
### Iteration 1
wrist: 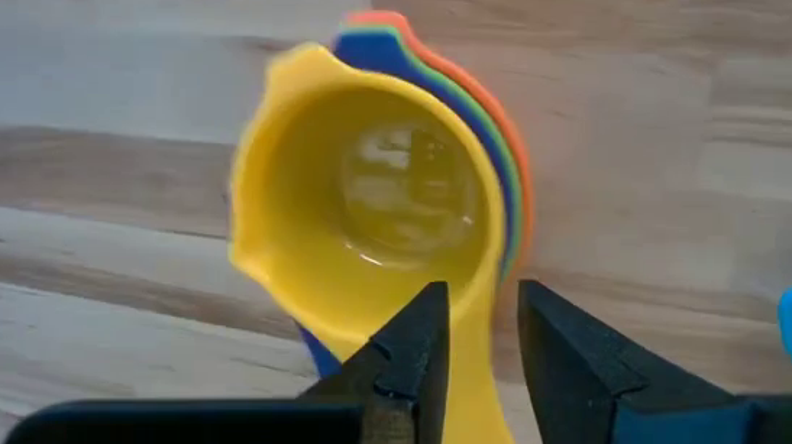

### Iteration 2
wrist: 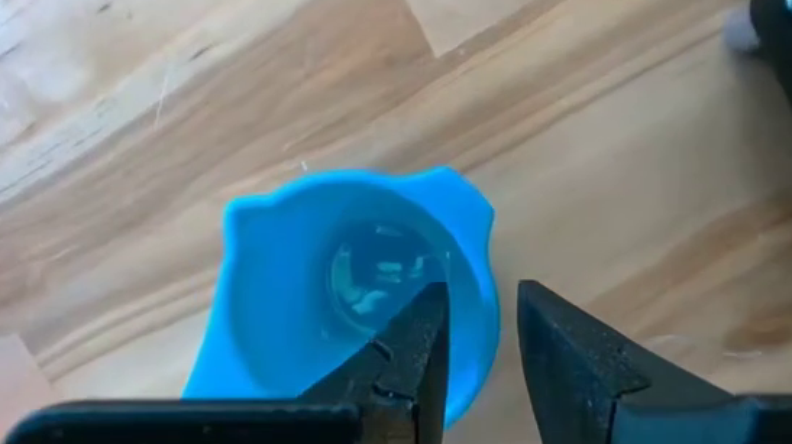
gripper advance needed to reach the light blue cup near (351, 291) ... 1 inch.
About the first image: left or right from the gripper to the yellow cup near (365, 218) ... Left.
